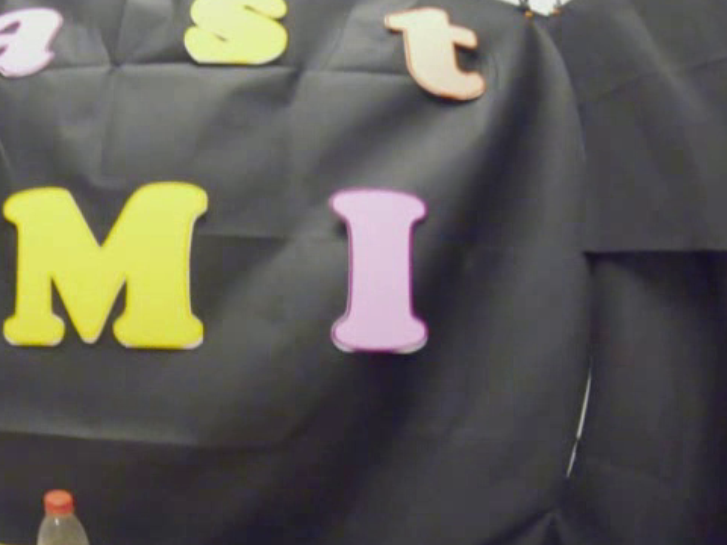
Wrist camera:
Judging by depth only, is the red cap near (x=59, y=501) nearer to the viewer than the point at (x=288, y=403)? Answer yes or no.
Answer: yes
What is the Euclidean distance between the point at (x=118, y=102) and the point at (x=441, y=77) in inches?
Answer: 24.0 inches
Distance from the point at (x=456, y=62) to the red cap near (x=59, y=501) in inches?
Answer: 43.2 inches
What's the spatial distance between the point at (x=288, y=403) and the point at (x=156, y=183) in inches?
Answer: 18.9 inches
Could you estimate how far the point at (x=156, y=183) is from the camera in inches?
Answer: 30.0 inches
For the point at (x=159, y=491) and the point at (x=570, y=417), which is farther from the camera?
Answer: the point at (x=570, y=417)
